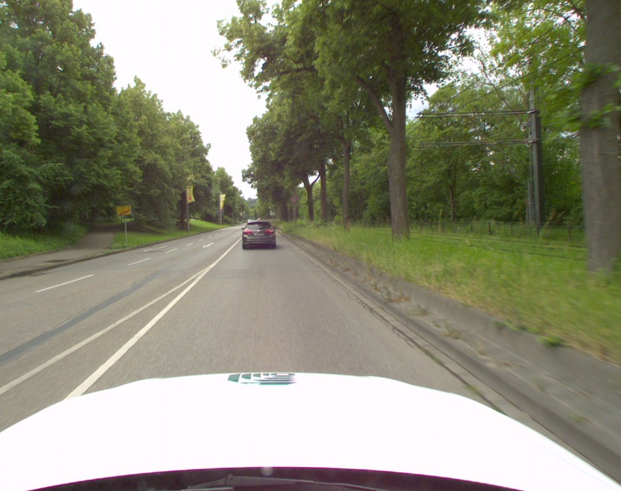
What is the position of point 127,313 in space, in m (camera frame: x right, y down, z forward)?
(-3.05, 1.12, 6.56)

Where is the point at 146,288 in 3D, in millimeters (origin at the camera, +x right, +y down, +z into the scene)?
(-3751, 966, 8982)

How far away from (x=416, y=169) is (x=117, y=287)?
41.6 meters

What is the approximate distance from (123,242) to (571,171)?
94.7 ft

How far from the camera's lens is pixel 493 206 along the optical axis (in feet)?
117

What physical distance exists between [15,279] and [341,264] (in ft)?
32.5

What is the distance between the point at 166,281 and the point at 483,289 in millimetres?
7528

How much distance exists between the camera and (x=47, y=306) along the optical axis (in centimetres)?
711

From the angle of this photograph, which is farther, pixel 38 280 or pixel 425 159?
pixel 425 159

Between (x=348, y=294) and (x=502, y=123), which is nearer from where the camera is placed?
(x=348, y=294)

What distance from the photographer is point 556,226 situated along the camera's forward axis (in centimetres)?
2890

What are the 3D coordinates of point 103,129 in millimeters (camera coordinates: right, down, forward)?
(-13354, -7316, 24424)

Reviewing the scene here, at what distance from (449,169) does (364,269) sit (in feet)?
102

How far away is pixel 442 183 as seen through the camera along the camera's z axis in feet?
130

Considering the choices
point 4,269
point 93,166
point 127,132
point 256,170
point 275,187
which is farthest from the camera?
point 275,187

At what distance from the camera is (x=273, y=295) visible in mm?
8298

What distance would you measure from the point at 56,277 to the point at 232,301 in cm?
739

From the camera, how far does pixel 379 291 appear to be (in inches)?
315

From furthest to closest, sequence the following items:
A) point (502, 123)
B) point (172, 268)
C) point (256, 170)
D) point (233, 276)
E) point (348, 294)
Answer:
1. point (256, 170)
2. point (502, 123)
3. point (172, 268)
4. point (233, 276)
5. point (348, 294)

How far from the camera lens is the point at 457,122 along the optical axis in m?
38.4

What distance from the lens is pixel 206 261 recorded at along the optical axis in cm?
1488

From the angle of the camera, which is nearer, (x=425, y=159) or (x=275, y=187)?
(x=425, y=159)

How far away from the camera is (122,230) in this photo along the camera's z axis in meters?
39.5
